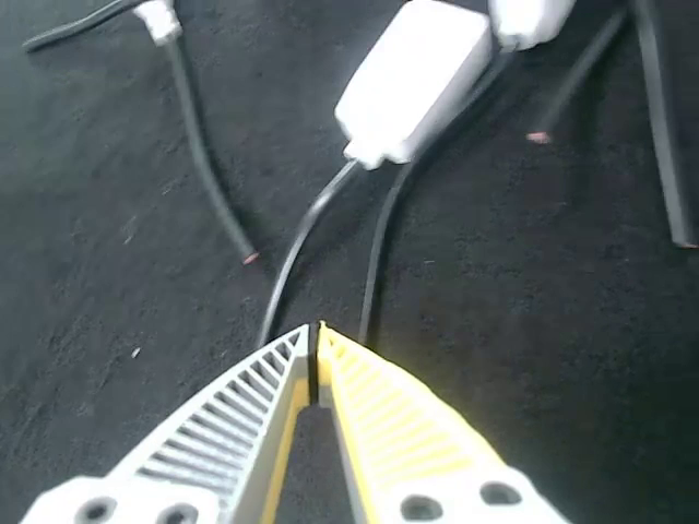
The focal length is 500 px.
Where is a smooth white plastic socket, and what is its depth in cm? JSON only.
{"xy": [404, 93], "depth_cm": 15.5}
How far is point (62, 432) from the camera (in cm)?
18.5
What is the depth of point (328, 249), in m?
0.171
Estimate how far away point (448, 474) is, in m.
0.079
